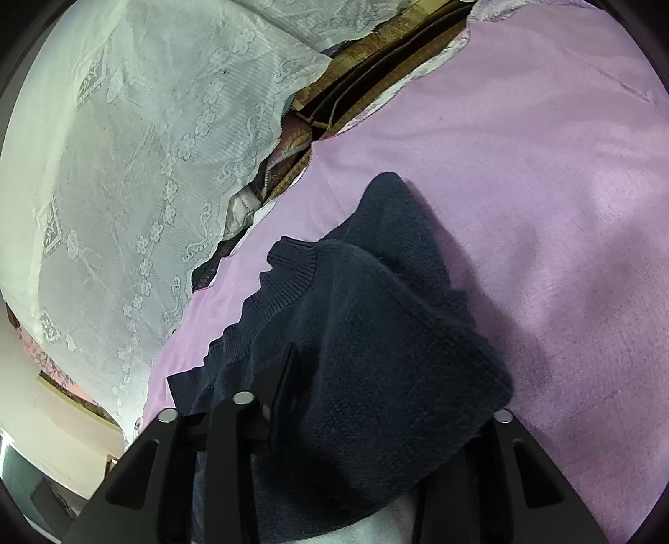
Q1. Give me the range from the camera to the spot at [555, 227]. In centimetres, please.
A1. Approximately 7.2 cm.

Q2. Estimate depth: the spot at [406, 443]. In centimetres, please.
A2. The spot at [406, 443] sits about 6.8 cm away.

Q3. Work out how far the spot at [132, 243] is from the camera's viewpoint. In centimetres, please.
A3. 47.3 cm from the camera.

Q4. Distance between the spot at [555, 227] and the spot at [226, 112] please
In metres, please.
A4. 0.474 m or so.

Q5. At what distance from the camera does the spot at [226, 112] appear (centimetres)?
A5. It's about 34.3 cm away.

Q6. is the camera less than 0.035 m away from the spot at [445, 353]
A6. nope

